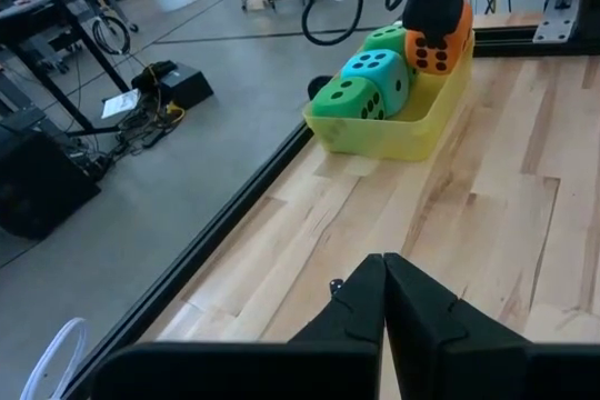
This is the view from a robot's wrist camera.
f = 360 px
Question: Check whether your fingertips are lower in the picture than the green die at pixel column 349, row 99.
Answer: Yes.

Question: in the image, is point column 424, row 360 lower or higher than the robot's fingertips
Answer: Lower.

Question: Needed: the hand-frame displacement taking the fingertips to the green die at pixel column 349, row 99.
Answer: 0.5 in to the left, 0.9 in up, 15.3 in forward.

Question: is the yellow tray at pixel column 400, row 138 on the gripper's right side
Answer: Yes.

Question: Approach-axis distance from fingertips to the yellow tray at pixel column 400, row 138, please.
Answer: 14.2 in.

